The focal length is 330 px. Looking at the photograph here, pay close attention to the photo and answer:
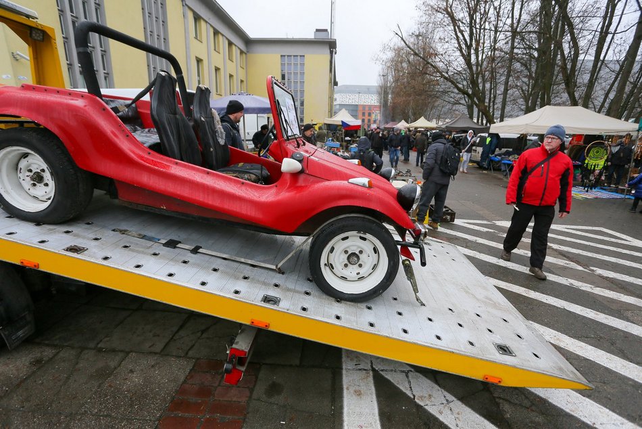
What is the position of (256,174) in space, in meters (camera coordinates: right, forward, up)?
(-0.62, 3.13, 0.39)

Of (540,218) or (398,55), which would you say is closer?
(540,218)

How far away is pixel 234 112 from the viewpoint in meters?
4.97

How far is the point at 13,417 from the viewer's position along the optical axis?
2.09m

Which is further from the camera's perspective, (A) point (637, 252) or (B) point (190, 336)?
(A) point (637, 252)

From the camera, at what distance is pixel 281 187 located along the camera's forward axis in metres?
2.64

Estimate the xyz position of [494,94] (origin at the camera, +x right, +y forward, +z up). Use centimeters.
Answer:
(1424, 2678, 985)

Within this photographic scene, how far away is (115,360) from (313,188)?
2.13 m

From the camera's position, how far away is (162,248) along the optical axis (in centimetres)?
268

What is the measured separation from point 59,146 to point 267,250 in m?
1.89

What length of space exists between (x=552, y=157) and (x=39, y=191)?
5583mm

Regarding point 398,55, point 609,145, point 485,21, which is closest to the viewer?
point 609,145

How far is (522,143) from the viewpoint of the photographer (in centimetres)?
1681

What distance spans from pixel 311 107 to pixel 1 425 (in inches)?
1484

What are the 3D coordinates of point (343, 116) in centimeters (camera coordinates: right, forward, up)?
(156, 2245, 673)

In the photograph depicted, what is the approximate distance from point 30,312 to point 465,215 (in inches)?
320

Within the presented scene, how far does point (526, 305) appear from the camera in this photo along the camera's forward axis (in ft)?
13.0

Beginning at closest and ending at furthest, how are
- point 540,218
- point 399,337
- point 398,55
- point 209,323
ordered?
point 399,337, point 209,323, point 540,218, point 398,55

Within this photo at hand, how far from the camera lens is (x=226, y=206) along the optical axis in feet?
8.52

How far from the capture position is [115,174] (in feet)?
8.52

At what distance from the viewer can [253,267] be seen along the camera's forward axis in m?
2.73

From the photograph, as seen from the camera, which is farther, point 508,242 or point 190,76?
point 190,76

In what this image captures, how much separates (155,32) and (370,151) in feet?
44.1
